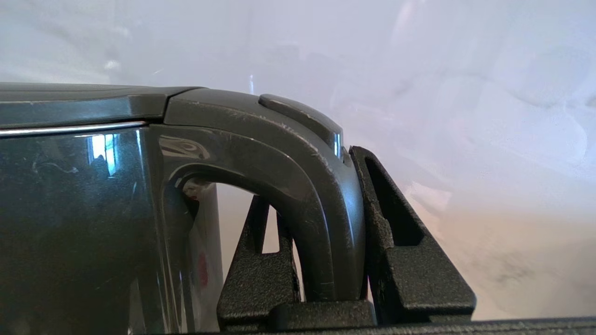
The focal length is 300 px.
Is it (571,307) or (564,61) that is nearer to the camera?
(564,61)

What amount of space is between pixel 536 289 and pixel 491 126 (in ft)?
0.814

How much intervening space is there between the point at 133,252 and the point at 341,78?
0.786 feet

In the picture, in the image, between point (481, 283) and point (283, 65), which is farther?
point (481, 283)

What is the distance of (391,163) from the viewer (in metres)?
0.316

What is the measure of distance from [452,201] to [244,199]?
0.243 m

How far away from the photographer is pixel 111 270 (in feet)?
0.288

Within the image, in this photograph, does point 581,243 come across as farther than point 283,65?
Yes

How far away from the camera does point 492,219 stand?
0.342 metres

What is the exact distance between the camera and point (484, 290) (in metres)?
0.382

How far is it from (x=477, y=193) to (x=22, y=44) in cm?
47.4

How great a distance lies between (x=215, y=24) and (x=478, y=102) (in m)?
0.260

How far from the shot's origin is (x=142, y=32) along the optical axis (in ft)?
0.863

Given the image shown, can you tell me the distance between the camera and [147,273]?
93mm

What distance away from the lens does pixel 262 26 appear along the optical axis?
0.865 feet

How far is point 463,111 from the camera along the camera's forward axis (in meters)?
0.295

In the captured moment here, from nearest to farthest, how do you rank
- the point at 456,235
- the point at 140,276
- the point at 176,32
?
the point at 140,276, the point at 176,32, the point at 456,235

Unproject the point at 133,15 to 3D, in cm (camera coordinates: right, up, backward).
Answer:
(-14.4, 13.2, -25.8)

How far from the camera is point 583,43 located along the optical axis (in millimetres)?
273

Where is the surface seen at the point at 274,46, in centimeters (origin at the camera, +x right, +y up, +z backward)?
(-2.2, 10.9, -27.0)

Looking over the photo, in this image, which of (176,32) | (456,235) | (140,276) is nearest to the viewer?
(140,276)

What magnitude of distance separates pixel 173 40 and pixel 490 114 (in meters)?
0.312

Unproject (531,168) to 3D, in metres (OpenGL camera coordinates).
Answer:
(0.253, -0.002, -0.319)
